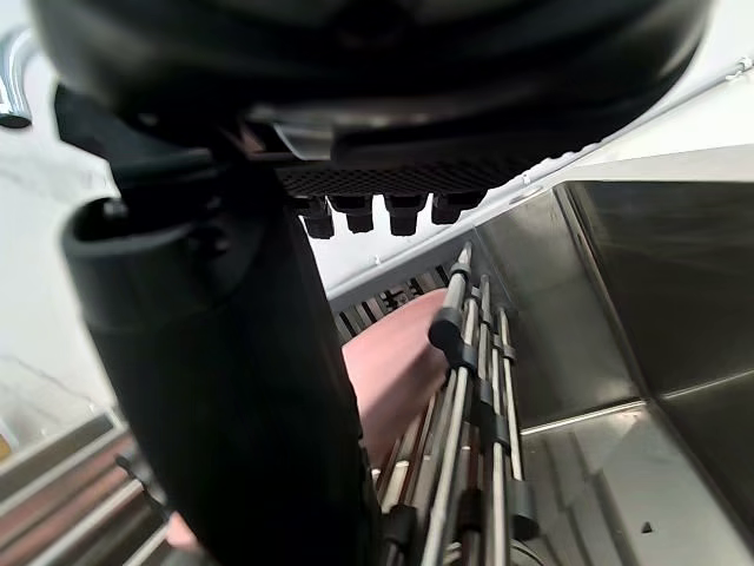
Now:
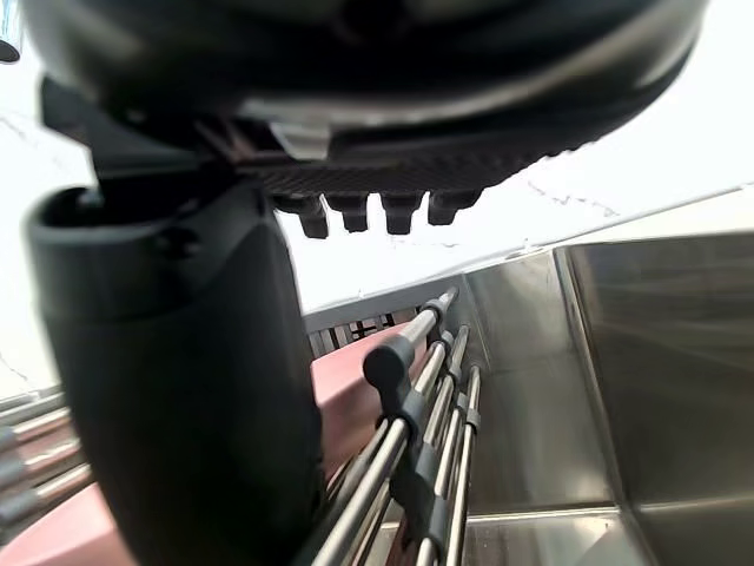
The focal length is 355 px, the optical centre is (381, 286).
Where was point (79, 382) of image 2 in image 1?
on the gripper
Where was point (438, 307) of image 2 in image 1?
[465, 270]
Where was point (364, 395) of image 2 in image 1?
[430, 357]
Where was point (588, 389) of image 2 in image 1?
[602, 308]
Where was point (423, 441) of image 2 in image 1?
[480, 378]
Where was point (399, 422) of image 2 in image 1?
[463, 369]
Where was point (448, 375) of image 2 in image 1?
[483, 323]
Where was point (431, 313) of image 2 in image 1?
[460, 276]
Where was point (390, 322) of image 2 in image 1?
[415, 285]
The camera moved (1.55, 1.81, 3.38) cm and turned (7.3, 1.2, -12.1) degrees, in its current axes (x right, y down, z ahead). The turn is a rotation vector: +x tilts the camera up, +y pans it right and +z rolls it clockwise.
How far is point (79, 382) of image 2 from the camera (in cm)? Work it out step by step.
In image 1: it moves with the camera, so can't triangulate
Depth by eye ≈ 4.7 cm
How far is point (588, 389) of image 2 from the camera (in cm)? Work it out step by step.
In image 1: (602, 308)
Lens distortion: small
Corrected for the turn = (602, 308) rotated by (-7.3, -1.2, 12.1) degrees = (583, 399)
Shift in y = 399 − 389 = 10 px
Pixels from centre = 399 − 286 = 113 px
Depth = (focal length × move down − pixels from centre × move ahead) / shift = (355 × 1.81 − 113 × 3.38) / 10 = (642.55 − 381.94) / 10 = 260.61 / 10 = 26.1 cm
